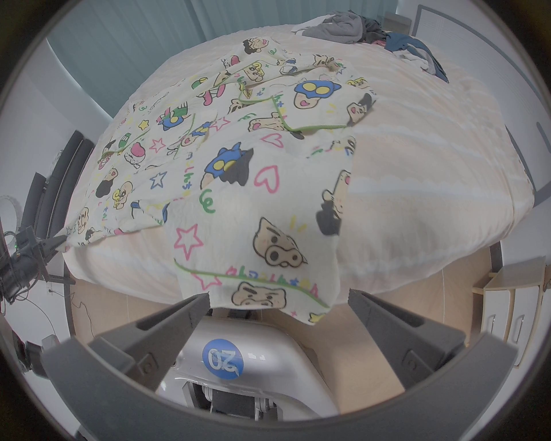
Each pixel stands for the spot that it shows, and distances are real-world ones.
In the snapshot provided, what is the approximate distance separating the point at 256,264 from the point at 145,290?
0.570 ft

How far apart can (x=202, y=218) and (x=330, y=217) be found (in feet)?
0.329

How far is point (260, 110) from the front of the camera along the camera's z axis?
145mm

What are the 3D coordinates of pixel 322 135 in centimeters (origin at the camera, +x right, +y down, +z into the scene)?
(4.7, -8.6, 13.3)

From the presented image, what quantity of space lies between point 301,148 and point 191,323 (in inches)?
6.03

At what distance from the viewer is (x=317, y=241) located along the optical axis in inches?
3.67

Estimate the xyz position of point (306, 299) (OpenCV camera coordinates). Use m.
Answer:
(0.027, 0.068, 0.118)

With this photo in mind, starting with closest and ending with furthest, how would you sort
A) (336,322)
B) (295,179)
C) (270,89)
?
1. (295,179)
2. (270,89)
3. (336,322)

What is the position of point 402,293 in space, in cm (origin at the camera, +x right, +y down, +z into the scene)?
(47.9, 27.6, 41.7)

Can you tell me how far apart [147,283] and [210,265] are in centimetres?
12.1

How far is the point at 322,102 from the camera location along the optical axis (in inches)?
4.97

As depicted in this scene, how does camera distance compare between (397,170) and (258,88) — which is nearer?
(397,170)

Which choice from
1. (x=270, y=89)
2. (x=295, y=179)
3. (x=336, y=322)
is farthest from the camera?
(x=336, y=322)

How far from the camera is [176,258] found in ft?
0.340

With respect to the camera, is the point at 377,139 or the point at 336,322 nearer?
the point at 377,139

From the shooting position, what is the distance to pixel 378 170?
12.1 centimetres

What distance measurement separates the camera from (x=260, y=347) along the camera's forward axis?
0.826ft

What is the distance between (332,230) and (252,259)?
65mm

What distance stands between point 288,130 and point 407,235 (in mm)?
155

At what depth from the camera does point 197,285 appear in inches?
4.20

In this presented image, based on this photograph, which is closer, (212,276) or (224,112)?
(212,276)

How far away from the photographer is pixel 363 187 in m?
0.120

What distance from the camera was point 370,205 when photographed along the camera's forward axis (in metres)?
0.117
